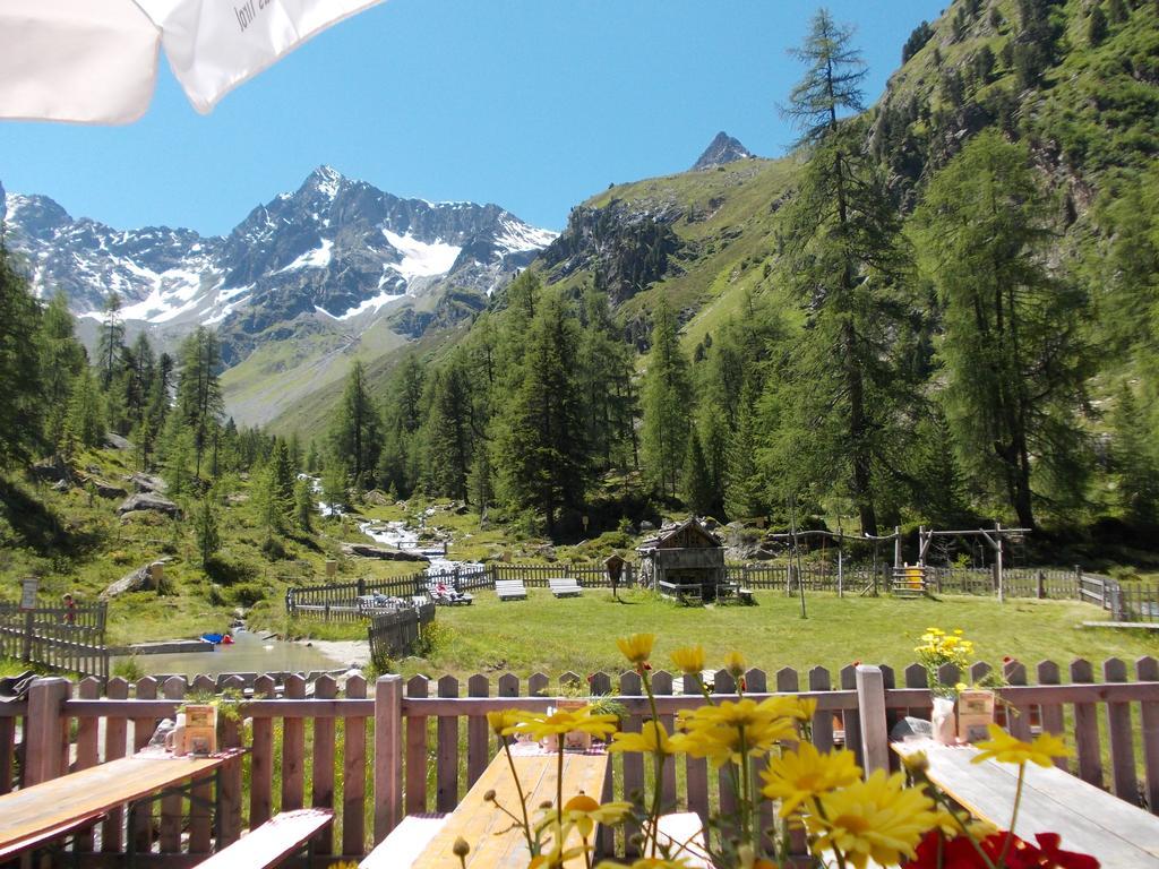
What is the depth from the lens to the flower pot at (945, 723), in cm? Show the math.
Opposite edges: (943, 697), (943, 744)
True size across the view ≈ 29.2 cm
Size in the image = 744 - 697 = 47 px
Focal length ≈ 720 px
Distance = focal length * true size / size in the image = 720 * 29.2 / 47 = 447.3 cm
